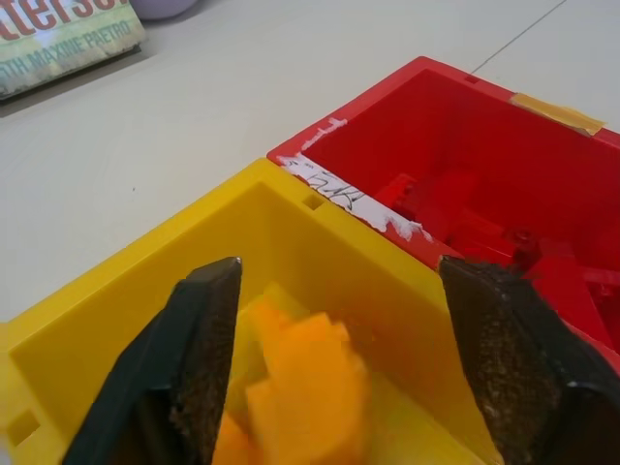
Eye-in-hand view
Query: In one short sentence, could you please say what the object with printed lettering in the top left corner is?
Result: It appears to be a book.
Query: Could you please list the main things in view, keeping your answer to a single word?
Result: Bins
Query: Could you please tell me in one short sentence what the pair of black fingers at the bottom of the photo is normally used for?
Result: They are normally used for gripping and picking up objects.
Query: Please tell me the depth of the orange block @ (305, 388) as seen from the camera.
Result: Approximately 12.3 cm.
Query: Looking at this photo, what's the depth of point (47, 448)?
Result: Approximately 9.3 cm.
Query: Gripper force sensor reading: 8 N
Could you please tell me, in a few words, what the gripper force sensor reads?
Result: It reads 8 N.
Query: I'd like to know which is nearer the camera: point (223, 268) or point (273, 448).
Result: Point (223, 268).
